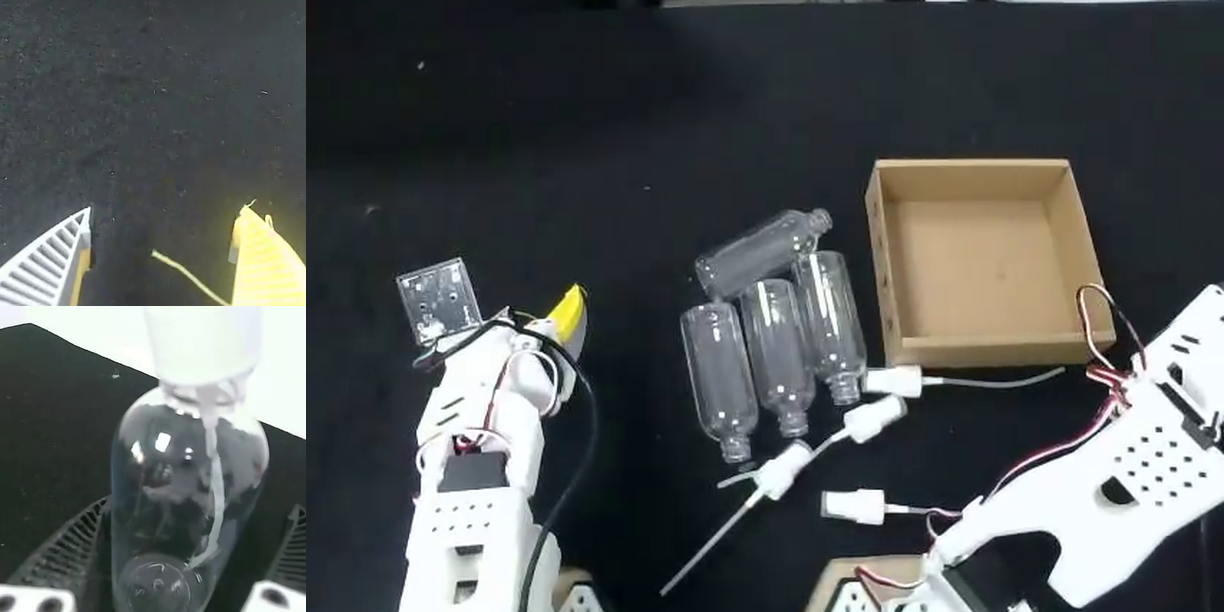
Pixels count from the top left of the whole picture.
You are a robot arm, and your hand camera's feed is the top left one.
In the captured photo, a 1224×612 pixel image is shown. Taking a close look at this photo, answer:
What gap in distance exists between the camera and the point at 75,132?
7.76 inches

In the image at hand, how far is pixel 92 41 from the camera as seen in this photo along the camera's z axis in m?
0.231

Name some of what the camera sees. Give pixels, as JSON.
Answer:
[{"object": "loose yellow strand", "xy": [192, 278]}]

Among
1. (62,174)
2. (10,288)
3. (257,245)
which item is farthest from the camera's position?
(62,174)

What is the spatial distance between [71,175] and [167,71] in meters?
0.094

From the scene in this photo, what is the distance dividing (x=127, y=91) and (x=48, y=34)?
58mm

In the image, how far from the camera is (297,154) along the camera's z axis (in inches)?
9.12

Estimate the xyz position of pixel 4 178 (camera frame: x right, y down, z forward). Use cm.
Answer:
(-6.9, 1.2, 17.4)

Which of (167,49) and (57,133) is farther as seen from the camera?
(167,49)

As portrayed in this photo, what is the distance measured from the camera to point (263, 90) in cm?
25.1

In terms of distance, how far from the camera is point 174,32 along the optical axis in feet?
0.839

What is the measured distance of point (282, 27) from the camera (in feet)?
0.948

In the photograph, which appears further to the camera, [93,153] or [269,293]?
[93,153]

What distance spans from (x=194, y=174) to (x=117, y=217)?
0.164ft

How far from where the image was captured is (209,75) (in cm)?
24.5

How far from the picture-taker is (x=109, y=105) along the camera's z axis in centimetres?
21.1

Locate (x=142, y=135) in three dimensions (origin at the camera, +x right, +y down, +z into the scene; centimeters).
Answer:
(-0.6, -1.0, 20.8)
